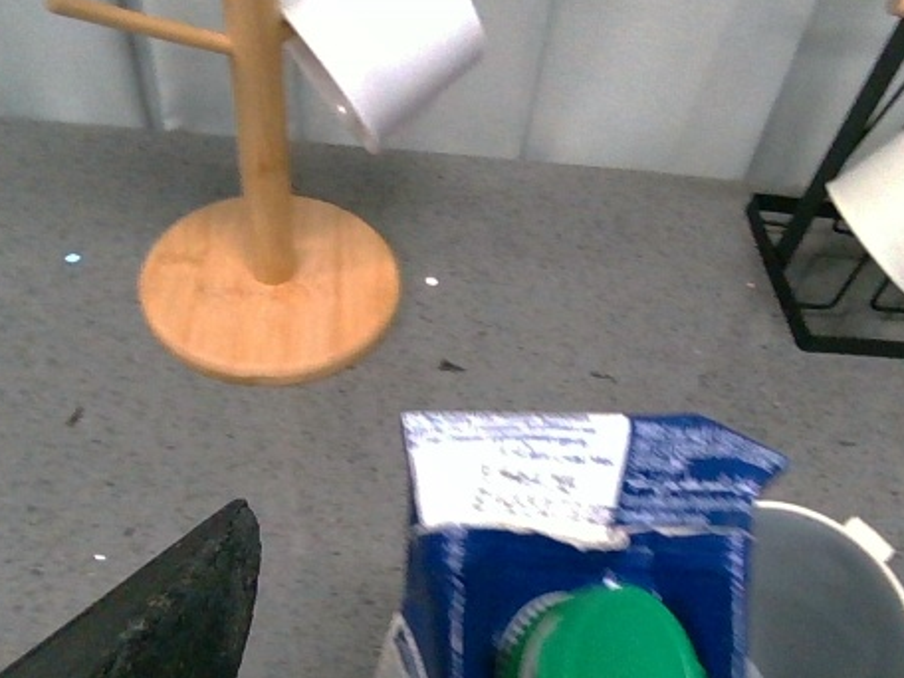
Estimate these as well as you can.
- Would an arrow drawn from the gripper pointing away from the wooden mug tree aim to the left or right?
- right
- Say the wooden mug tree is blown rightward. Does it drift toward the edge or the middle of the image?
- the middle
